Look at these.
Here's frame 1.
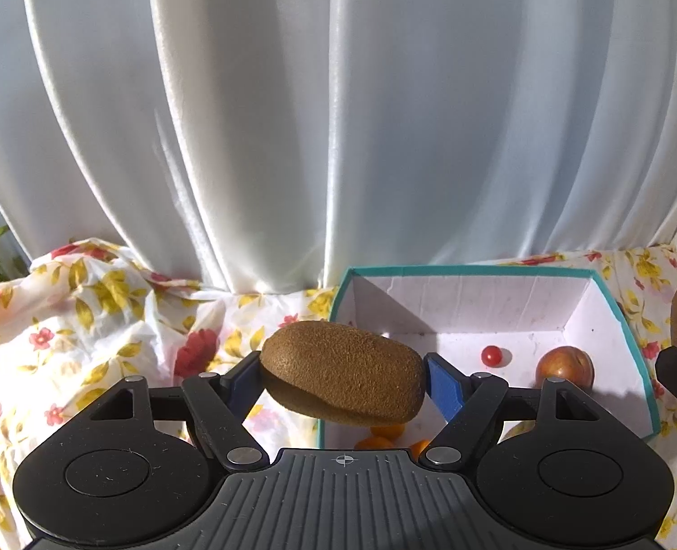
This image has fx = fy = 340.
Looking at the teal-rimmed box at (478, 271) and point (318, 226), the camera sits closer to the teal-rimmed box at (478, 271).
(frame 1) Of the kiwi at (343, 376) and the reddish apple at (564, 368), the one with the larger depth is the reddish apple.
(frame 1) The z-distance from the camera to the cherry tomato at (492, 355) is 0.34 m.
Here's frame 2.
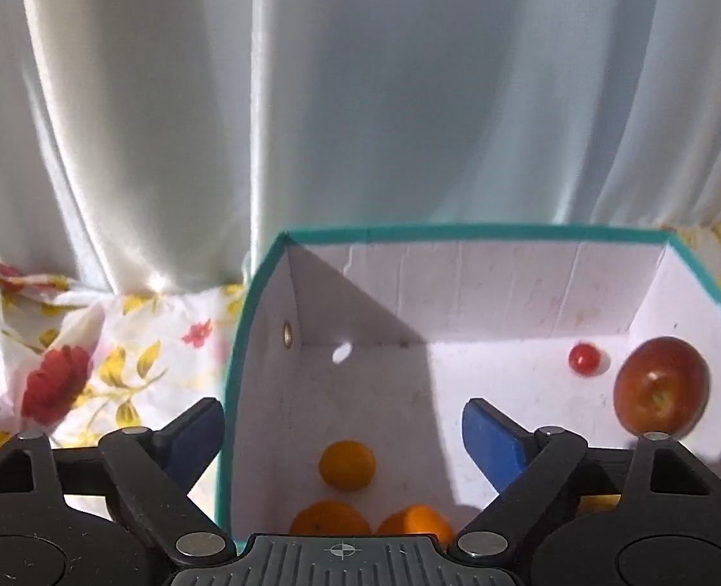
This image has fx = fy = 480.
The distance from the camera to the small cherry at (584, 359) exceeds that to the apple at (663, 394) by 0.08 m.
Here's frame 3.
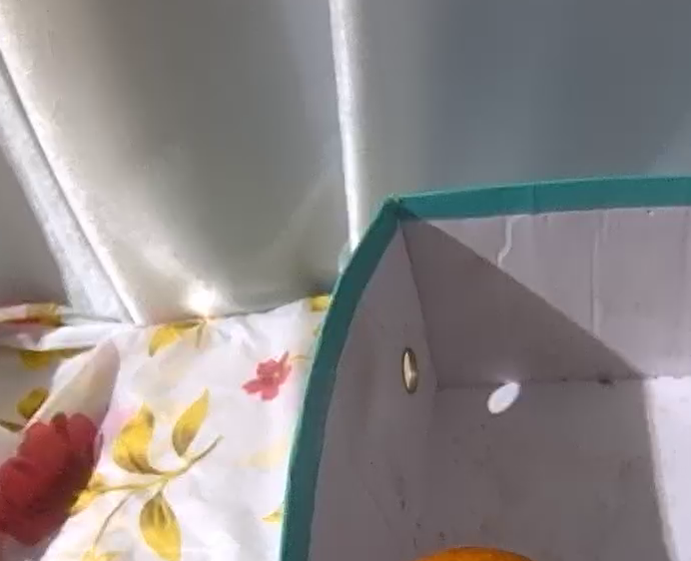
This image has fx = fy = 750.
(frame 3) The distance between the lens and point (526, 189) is 0.27 m.
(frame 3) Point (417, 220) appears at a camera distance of 0.29 m.
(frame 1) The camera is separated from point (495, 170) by 0.37 m.
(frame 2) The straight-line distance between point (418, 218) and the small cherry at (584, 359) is 0.19 m.
